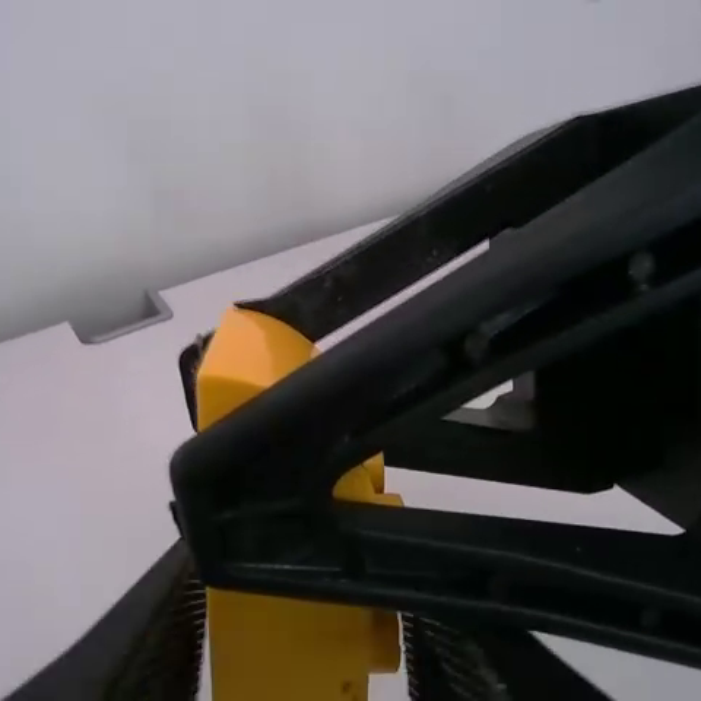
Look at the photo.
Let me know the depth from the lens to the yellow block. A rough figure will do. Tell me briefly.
Depth: 7 centimeters.
